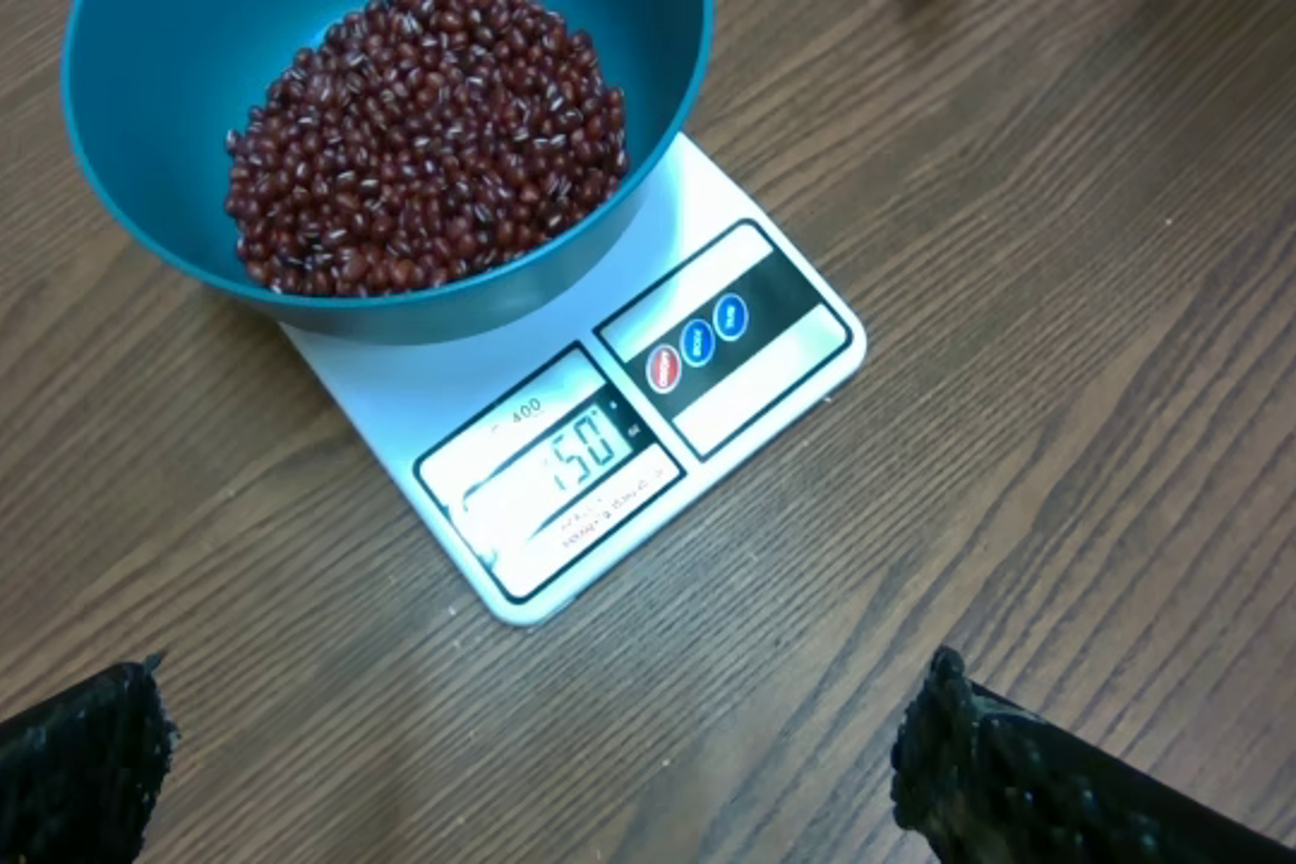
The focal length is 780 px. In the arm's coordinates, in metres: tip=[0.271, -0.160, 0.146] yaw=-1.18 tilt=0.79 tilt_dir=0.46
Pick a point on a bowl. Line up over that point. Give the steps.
Bowl: at (174, 63)
Spot straight below the gripper: (576, 706)
Error right in the image ≈ -0.118 m
Error up in the image ≈ 0.181 m
Image right, in the arm's axes = (cos(yaw), sin(yaw)) = (cos(-1.18), sin(-1.18)) = (0.381, -0.925)
Image up, in the arm's axes = (-sin(yaw), cos(yaw)) = (0.925, 0.381)
Move = error right × image right + error up × image up = -0.118 × (0.381, -0.925) + 0.181 × (0.925, 0.381) = (0.122, 0.178) m
Target = tip + move = (0.271, -0.160) + (0.122, 0.178) = (0.393, 0.018) m
Length of the move = √(0.122² + 0.178²) = 0.216 m
Lined up already (within 0.02 m)? 0.216 ≥ 0.02, so no
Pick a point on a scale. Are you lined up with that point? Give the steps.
Scale: at (553, 428)
Spot straight below the gripper: (576, 706)
Error right in the image ≈ -0.007 m
Error up in the image ≈ 0.083 m
Image right, in the arm's axes = (cos(yaw), sin(yaw)) = (cos(-1.18), sin(-1.18)) = (0.381, -0.925)
Image up, in the arm's axes = (-sin(yaw), cos(yaw)) = (0.925, 0.381)
Move = error right × image right + error up × image up = -0.007 × (0.381, -0.925) + 0.083 × (0.925, 0.381) = (0.074, 0.038) m
Target = tip + move = (0.271, -0.160) + (0.074, 0.038) = (0.345, -0.122) m
Length of the move = √(0.074² + 0.038²) = 0.083 m
Lined up (within 0.02 m)? 0.083 ≥ 0.02, so no
